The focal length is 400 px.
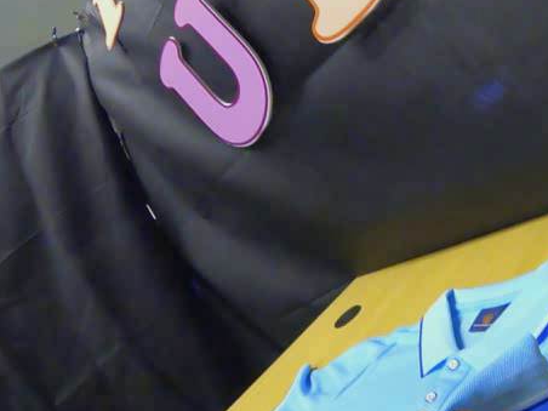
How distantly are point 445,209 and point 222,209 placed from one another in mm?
457

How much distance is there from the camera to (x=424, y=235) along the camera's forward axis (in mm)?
509

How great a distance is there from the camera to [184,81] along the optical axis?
67.0 cm

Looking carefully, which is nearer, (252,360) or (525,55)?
(525,55)

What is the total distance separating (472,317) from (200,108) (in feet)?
1.892

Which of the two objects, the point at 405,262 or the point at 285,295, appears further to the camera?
the point at 285,295

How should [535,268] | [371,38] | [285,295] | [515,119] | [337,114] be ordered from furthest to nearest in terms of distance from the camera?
[285,295] > [337,114] > [371,38] > [515,119] > [535,268]

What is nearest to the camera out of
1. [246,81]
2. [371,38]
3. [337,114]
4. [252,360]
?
[371,38]

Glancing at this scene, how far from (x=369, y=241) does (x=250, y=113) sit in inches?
11.58

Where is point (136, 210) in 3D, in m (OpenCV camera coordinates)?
(-0.374, 0.005, 0.986)

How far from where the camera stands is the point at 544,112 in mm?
302

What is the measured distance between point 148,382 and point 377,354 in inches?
27.93

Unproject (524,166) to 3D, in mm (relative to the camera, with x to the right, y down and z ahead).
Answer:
(263, -54, 351)

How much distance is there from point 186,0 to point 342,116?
37.9cm

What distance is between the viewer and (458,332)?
0.286 m

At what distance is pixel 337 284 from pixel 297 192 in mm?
219

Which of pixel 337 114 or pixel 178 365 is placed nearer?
pixel 337 114

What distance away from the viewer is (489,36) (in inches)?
11.91

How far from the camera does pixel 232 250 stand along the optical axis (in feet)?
2.774

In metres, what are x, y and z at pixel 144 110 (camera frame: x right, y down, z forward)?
(-0.306, -0.230, 0.809)

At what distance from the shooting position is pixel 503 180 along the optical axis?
1.244 feet

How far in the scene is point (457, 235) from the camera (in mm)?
471

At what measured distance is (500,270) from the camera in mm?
347
